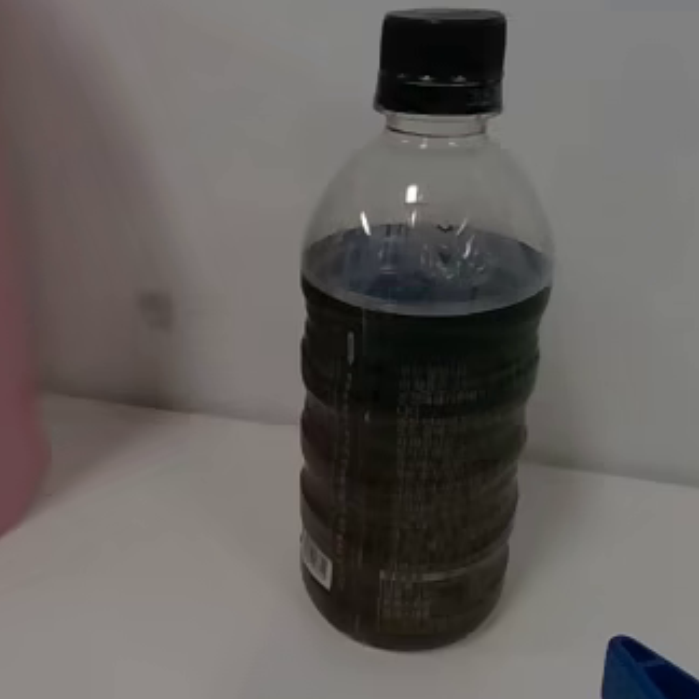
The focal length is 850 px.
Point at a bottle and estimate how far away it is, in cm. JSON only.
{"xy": [428, 283], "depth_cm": 21.2}
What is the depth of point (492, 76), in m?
0.20
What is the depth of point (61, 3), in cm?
33.1
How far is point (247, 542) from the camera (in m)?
0.33
